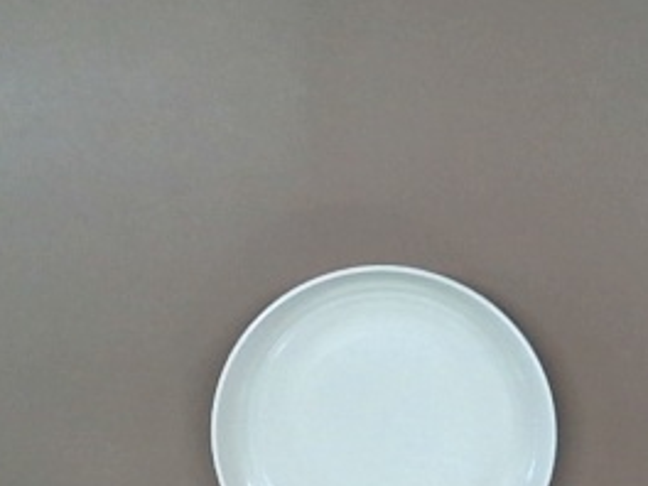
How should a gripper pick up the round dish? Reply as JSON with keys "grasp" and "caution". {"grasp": "pinch the raised rim from above, one finger inside and one outside", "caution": "grip gently and keep it level, as it may be breakable"}
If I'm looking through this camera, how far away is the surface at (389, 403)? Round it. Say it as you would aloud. fifty-five centimetres
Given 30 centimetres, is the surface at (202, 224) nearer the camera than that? no
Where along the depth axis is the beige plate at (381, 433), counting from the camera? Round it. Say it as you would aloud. fifty-six centimetres
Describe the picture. An empty, round white plate with a raised rim sits on a plain grey-brown surface, partly cut off by the bottom of the photo.
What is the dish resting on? A plain grey-brown surface
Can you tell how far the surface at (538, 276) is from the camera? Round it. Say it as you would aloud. fifty-four centimetres
